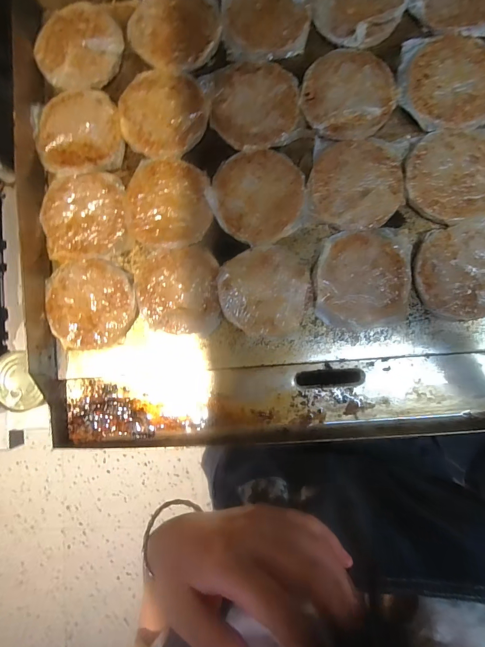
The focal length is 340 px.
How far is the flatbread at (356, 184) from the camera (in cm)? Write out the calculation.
Edge pixels: (307, 184), (404, 184)
True size ≈ 10.8 cm
Size in the image = 404 − 307 = 97 px
Depth = focal length × true size ÷ size in the image = 340 × 10.8 ÷ 97 = 37.9 cm
